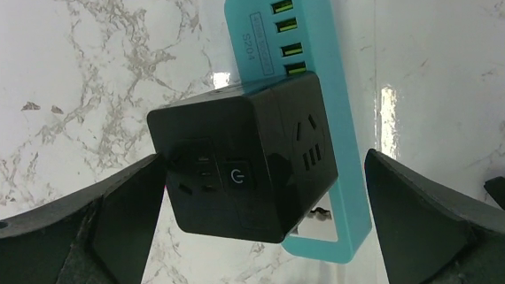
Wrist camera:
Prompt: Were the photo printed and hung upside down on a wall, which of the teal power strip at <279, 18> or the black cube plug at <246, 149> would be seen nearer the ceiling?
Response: The black cube plug

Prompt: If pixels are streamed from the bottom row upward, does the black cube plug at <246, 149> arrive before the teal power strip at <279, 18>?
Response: Yes

